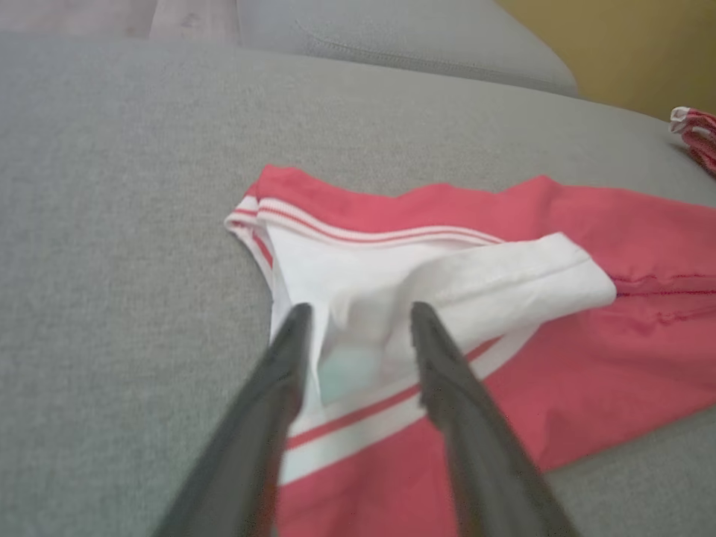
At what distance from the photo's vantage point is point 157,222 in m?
0.172

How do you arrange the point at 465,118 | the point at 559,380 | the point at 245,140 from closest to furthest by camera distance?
the point at 559,380
the point at 245,140
the point at 465,118

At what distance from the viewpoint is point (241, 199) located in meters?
0.192

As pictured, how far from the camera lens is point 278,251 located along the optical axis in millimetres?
155

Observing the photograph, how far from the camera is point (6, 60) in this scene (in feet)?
0.773

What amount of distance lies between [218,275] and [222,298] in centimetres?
1.2

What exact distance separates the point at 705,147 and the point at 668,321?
32.8cm

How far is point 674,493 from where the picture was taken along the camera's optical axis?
0.160 metres

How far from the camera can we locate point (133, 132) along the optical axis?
20.9 centimetres

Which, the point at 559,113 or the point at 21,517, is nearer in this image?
the point at 21,517

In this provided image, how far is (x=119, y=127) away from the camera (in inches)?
8.21

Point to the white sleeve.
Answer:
[404,284]

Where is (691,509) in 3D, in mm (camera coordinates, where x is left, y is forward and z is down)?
(-160, 159, 115)

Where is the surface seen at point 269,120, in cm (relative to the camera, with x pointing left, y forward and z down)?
(5.8, 24.4, -9.8)

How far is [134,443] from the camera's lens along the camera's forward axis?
11.9 centimetres

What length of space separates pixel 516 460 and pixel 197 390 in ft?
0.370

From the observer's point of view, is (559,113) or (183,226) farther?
(559,113)

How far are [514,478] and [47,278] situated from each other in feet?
0.578
